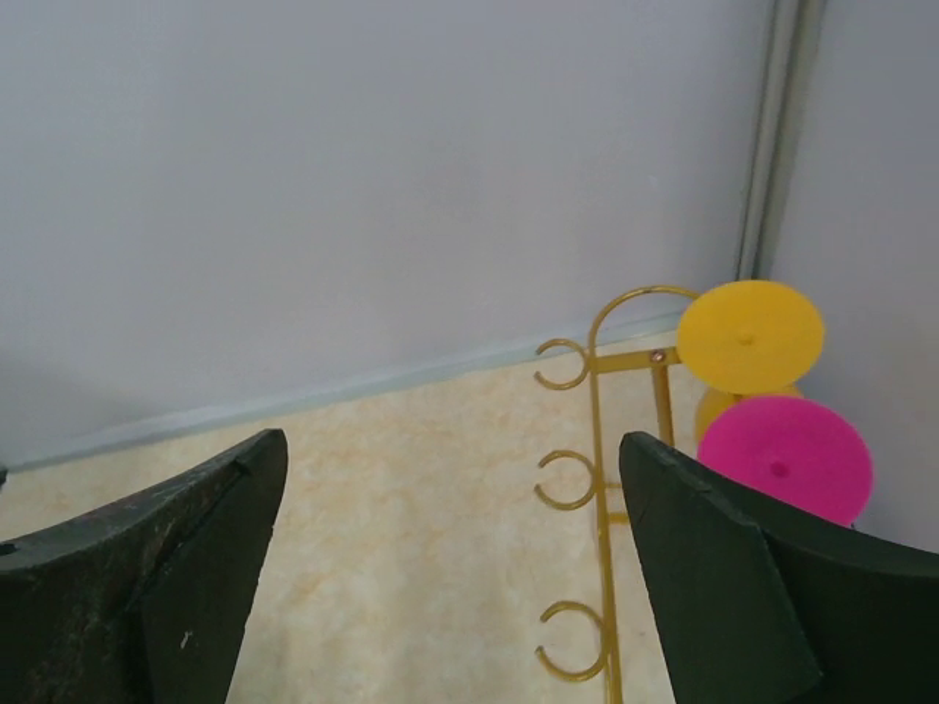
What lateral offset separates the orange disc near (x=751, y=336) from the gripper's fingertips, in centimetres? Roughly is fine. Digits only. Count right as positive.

16

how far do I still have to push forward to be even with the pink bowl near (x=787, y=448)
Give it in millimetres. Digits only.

63

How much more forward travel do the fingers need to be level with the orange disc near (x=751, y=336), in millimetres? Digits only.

131

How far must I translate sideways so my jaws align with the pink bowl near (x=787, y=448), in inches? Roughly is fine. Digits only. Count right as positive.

6

